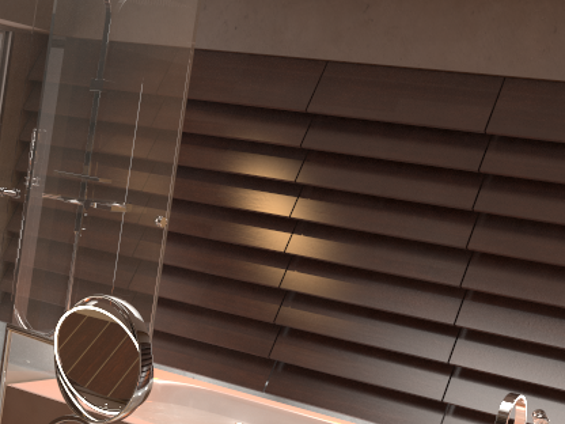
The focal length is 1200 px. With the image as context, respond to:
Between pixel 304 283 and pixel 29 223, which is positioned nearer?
pixel 29 223

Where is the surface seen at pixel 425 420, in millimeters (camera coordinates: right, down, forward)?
(702, 1031, 6064)

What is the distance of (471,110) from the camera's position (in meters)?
6.03

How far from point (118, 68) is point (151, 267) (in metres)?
0.87

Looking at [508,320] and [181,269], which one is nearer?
[508,320]

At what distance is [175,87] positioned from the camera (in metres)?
4.88

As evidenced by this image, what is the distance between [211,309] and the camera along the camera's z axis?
676cm

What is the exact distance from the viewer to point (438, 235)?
238 inches

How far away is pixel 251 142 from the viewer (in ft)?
21.9

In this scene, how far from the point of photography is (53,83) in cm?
422

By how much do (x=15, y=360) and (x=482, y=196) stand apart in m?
2.64

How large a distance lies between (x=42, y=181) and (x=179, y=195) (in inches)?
100

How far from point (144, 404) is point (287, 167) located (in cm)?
215

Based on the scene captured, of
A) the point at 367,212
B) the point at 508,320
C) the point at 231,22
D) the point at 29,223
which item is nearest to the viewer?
the point at 29,223

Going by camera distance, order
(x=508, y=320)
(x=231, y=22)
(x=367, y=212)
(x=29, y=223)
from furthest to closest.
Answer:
1. (x=231, y=22)
2. (x=367, y=212)
3. (x=508, y=320)
4. (x=29, y=223)

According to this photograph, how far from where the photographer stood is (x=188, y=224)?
6764mm

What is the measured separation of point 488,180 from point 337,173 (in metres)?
0.79

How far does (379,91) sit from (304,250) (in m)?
0.91

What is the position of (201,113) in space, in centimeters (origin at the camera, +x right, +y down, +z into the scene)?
(-46, -56, 679)

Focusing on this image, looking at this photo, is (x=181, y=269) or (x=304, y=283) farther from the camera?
(x=181, y=269)

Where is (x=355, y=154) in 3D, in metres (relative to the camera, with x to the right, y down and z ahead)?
(0.37, -0.30, 6.27)

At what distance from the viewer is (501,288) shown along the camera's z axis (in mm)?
5882

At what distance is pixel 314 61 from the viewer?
6573 mm
